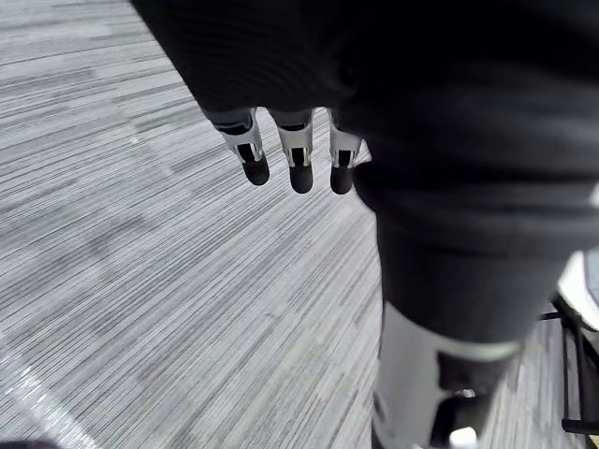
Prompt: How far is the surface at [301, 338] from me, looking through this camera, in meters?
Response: Its depth is about 0.612 m.

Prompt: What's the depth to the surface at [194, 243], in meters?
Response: It's roughly 0.584 m from the lens.

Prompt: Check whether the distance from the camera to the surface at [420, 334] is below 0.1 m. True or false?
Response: True

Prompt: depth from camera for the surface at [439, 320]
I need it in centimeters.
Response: The surface at [439, 320] sits about 7.1 cm away.

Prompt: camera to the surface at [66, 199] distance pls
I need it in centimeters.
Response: Somewhere near 50.6 cm.

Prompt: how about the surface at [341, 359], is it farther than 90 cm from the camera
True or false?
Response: False

